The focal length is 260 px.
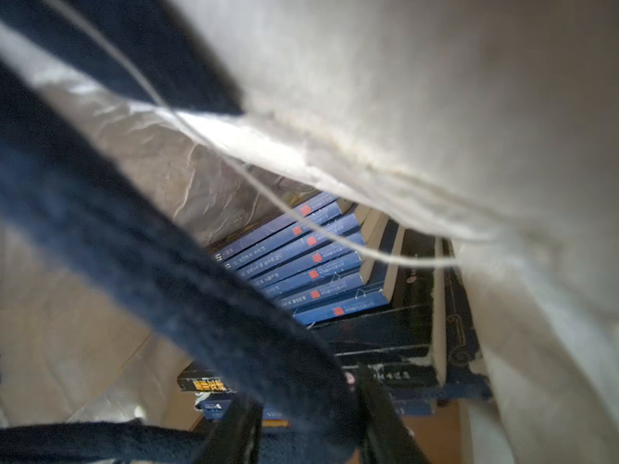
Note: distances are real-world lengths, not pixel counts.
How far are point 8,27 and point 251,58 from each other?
1.95 inches

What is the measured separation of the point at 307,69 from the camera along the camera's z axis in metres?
0.051

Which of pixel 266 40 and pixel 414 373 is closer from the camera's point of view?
pixel 266 40

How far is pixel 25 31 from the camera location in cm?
5.2

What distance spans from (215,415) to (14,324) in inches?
5.42

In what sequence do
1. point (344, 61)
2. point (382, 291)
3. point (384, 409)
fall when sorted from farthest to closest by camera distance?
point (382, 291) > point (384, 409) > point (344, 61)

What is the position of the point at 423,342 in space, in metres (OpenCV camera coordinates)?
(0.055, 0.050, 0.126)

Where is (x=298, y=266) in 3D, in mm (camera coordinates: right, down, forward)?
(-8, 23, 186)

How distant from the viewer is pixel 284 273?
0.629 feet

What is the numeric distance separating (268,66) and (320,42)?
1.2cm

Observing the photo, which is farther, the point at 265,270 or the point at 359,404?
the point at 265,270

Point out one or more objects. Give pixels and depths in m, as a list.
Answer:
- books [305,261]: 0.183 m

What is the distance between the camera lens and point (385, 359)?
130 millimetres

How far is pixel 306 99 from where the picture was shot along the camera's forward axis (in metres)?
0.055

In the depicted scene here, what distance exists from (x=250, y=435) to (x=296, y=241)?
0.392 ft

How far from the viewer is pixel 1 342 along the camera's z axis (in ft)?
0.423

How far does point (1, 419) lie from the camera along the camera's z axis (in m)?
0.129

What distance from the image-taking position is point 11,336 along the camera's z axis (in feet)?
0.435
